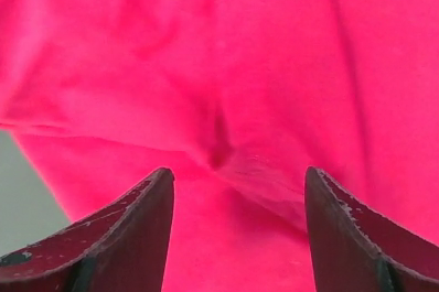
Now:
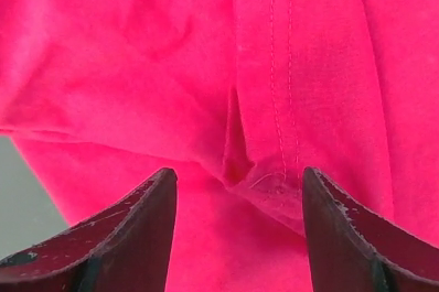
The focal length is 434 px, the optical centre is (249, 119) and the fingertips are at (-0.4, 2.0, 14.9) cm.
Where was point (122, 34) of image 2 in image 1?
[113, 35]
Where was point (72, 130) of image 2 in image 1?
[68, 124]
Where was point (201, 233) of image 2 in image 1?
[188, 217]
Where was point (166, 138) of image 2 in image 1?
[154, 130]
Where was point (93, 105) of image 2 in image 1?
[86, 100]
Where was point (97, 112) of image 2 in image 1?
[91, 107]
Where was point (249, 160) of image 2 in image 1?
[231, 147]
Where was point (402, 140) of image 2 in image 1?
[372, 126]
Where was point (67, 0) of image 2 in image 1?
[61, 5]
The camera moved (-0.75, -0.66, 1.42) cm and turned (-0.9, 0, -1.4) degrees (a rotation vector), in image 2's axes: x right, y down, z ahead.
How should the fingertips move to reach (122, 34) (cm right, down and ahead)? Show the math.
Match in image 1: (113, 35)
Lens distortion: small
Corrected for the turn = (113, 35) rotated by (0.9, 0, 1.4) degrees = (115, 25)
Shift in y = 25 − 34 = -9 px, too small to triangulate
Estimated depth ≈ 15.2 cm
Right of the camera = (x − centre x) × depth ÷ focal length = (122 − 249) × 15.2 ÷ 434 = -4.4 cm
Down from the camera = (y − centre y) × depth ÷ focal length = (34 − 119) × 15.2 ÷ 434 = -3.0 cm
From the fingertips = (right, down, depth) − fingertips = (-4.4, -3.0, 15.2) − (-0.4, 2.0, 14.9) = (-4.0, -5.0, 0.3) cm
Between the fingers? no
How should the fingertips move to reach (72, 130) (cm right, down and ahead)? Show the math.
Match in image 1: (68, 124)
Lens distortion: small
Corrected for the turn = (68, 124) rotated by (0.9, 0, 1.4) degrees = (68, 113)
Shift in y = 113 − 130 = -17 px
Pixels from centre = 113 − 119 = -6 px
Depth = (focal length × move down − pixels from centre × move ahead) ÷ shift = (434 × (-0.66) − (-6) × 1.42) ÷ (-17) = (-286.44 − (-8.52)) ÷ (-17) = -277.92 ÷ (-17) = 16.3 cm
Right of the camera = (x − centre x) × depth ÷ focal length = (72 − 249) × 16.3 ÷ 434 = -6.6 cm
Down from the camera = (y − centre y) × depth ÷ focal length = (130 − 119) × 16.3 ÷ 434 = 0.4 cm
From the fingertips = (right, down, depth) − fingertips = (-6.6, 0.4, 16.3) − (-0.4, 2.0, 14.9) = (-6.2, -1.6, 1.4) cm
Between the fingers? no
